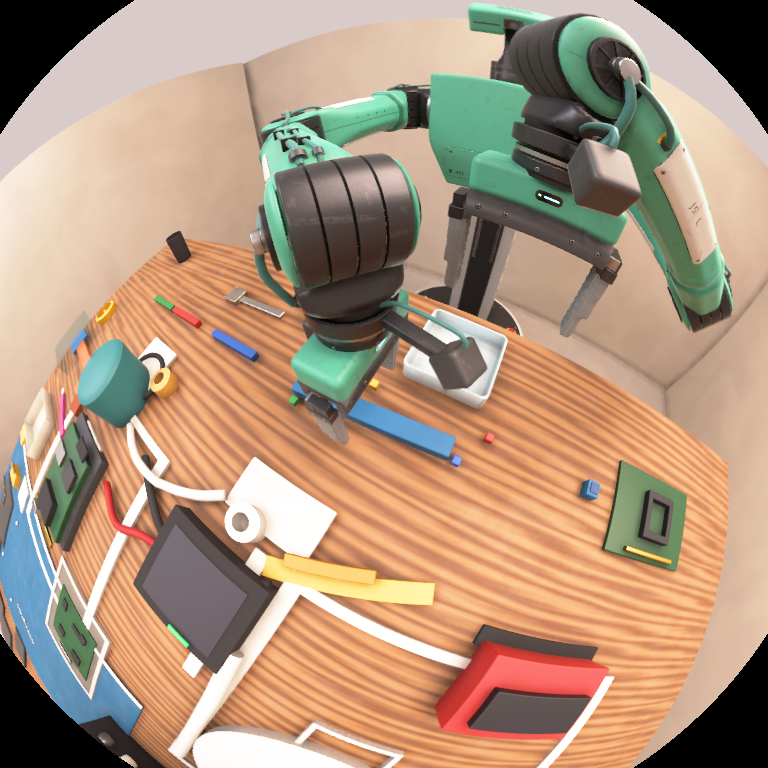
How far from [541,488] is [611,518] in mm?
139

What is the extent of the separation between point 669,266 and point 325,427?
41.1 cm

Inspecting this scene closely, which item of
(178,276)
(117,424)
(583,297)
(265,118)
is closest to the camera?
(583,297)

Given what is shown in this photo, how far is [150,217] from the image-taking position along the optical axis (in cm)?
97.5

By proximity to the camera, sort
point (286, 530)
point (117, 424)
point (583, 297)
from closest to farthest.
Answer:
point (583, 297), point (286, 530), point (117, 424)

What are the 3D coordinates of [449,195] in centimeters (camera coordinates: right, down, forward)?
(35.4, -101.8, 122.2)

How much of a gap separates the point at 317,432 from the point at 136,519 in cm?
35.9

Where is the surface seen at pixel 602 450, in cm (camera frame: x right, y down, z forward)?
(35.1, 10.7, 33.7)

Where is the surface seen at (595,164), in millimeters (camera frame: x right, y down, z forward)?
(76, -78, 55)

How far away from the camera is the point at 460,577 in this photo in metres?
0.267

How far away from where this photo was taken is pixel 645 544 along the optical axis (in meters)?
0.239

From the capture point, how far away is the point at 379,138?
1.086m

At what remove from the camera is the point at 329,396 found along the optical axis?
202mm

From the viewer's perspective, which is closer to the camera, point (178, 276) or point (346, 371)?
point (346, 371)

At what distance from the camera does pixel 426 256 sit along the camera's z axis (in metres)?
1.640

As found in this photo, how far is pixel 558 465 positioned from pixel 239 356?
0.549 meters

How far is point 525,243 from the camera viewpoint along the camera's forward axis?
1220 millimetres

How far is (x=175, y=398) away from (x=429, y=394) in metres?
0.446

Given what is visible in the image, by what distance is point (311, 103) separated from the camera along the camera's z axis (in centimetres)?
98.4

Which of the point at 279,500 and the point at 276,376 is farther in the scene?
the point at 276,376

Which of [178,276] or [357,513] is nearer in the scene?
[357,513]

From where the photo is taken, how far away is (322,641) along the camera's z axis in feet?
0.736

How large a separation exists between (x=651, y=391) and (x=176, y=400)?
7.584ft
